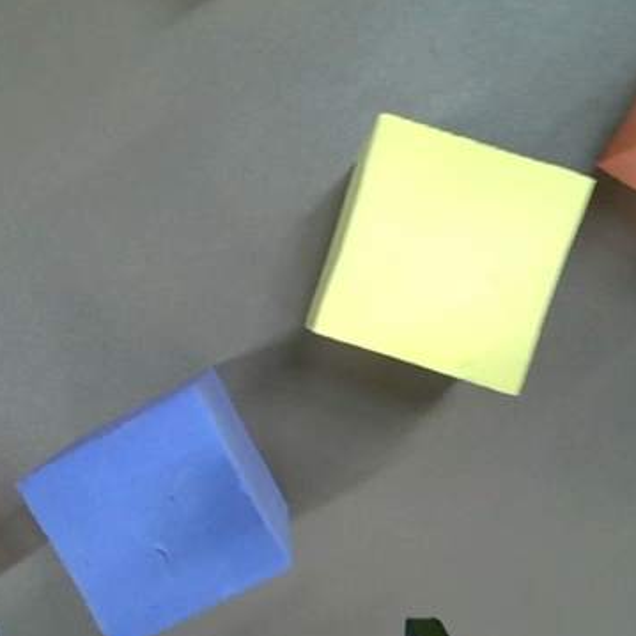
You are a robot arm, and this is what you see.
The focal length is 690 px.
**Question:** If you guide a person facing the camera toward the yellow block at [454, 250] by clock directions, with 12 straight ahead, is it closer to 9 o'clock or 3 o'clock?
**Answer:** 9 o'clock

**Question:** With image rows numbered from the top starting at zero, is the row number of the purple block at [156, 505] smaller than that of the yellow block at [454, 250]?
**Answer:** no

**Question:** From the camera's view, a person staring at the purple block at [156, 505] hears 'look at the yellow block at [454, 250]'. Which way do they turn, right or left?
**Answer:** right

**Question:** To set a sponge in the same half of the image as the purple block at [156, 505], should the robot put it in the left or right half?
**Answer:** left

